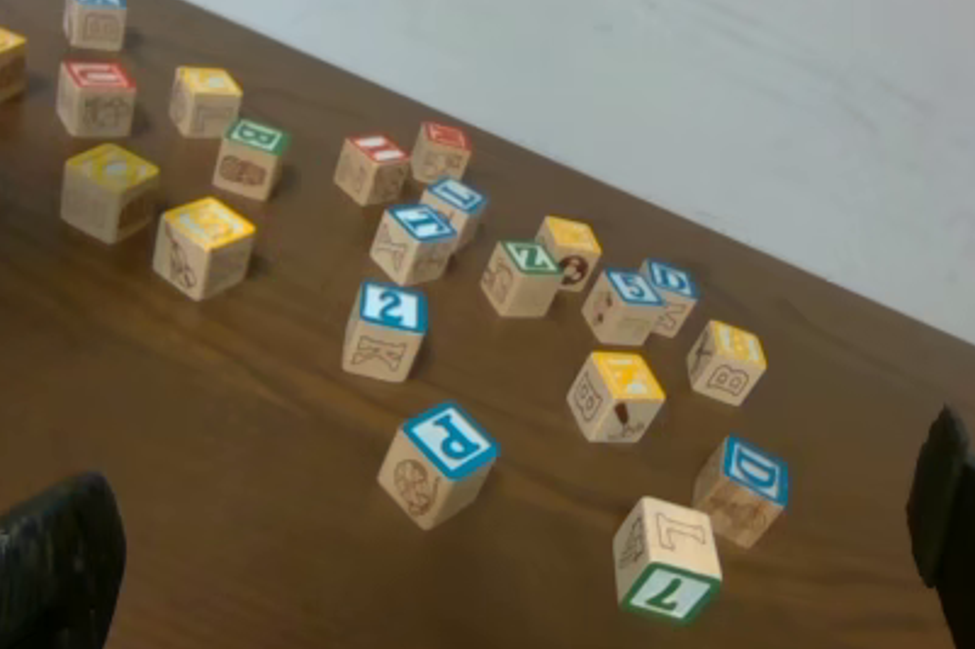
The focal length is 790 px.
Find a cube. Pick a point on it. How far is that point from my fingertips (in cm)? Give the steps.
Where the fingertips would meet: pixel (506, 538), depth ~ 9.5 cm
Cube: pixel (443, 455), depth ~ 28.9 cm
Forward = object depth - fingertip depth = 28.9 - 9.5 = 19.4 cm
Right of the fingertips ~ -2.3 cm
Down from the fingertips ~ 4.1 cm
Straight-line distance = sqrt(forward**2 + right**2 + down**2) = sqrt(19.4**2 + (-2.3)**2 + 4.1**2) = 20.0 cm
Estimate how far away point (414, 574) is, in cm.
28.0
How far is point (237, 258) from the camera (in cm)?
35.5
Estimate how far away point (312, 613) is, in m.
0.255
